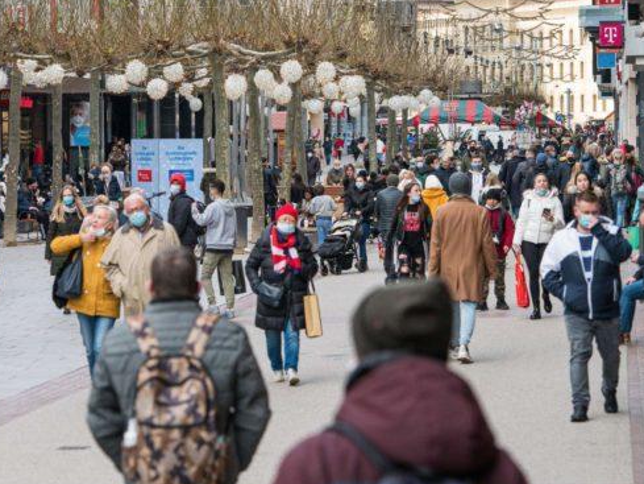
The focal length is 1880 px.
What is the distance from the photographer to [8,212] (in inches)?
1474

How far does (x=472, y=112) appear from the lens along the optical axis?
246ft

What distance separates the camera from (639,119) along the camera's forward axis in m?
39.8

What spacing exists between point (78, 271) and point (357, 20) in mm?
36622

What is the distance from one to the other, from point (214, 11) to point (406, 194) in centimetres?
1843

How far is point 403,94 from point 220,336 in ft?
188

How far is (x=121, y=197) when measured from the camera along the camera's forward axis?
124ft

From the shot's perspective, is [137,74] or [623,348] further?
[137,74]

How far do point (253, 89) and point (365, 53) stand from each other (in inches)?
439

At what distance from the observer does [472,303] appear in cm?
1642

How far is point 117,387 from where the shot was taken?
606 centimetres

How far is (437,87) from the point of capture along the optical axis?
71228 millimetres

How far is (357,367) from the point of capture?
392 cm

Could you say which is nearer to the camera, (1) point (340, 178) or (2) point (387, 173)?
(2) point (387, 173)

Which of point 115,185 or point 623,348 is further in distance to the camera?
point 115,185

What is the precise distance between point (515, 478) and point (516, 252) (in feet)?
54.7

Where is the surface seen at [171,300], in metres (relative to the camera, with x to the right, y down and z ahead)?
(-0.49, 0.19, 6.20)

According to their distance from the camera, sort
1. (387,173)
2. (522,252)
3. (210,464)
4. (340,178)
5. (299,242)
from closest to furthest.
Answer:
1. (210,464)
2. (299,242)
3. (522,252)
4. (387,173)
5. (340,178)

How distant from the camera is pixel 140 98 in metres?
68.0

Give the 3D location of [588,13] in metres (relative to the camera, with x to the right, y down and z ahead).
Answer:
(7.01, -6.00, 49.47)

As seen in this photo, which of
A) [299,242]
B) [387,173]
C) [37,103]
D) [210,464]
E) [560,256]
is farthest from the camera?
[37,103]

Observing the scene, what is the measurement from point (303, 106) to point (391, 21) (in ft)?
13.7

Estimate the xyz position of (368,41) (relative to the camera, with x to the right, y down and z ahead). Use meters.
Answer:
(1.29, -5.60, 52.58)
